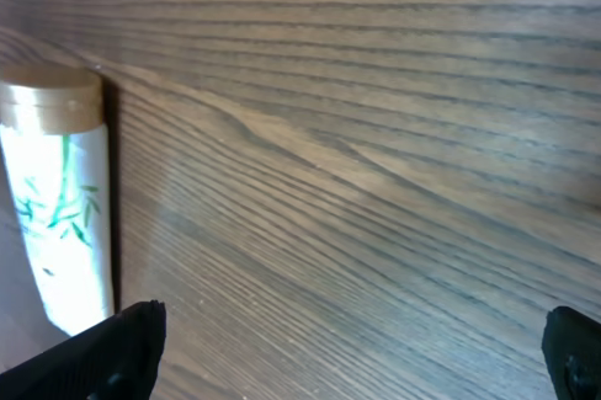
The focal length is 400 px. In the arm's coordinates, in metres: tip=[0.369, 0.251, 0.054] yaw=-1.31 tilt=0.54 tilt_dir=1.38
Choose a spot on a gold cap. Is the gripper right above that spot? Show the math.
Gold cap: pixel (47, 95)
Where the gripper would land: (435, 243)
Offset right in the picture ≈ -0.193 m
Offset up in the picture ≈ 0.055 m
Picture right, in the arm's axes = (cos(yaw), sin(yaw)) = (cos(-1.31), sin(-1.31)) = (0.258, -0.966)
Picture up, in the arm's axes = (-sin(yaw), cos(yaw)) = (0.966, 0.258)
Move = offset right · picture right + offset up · picture up = -0.193 · (0.258, -0.966) + 0.055 · (0.966, 0.258) = (0.003, 0.201) m
Target = tip + move = (0.369, 0.251) + (0.003, 0.201) = (0.372, 0.452) m
Length of the move = √(0.003² + 0.201²) = 0.201 m
Lined up (within 0.02 m)? 0.201 ≥ 0.02, so no
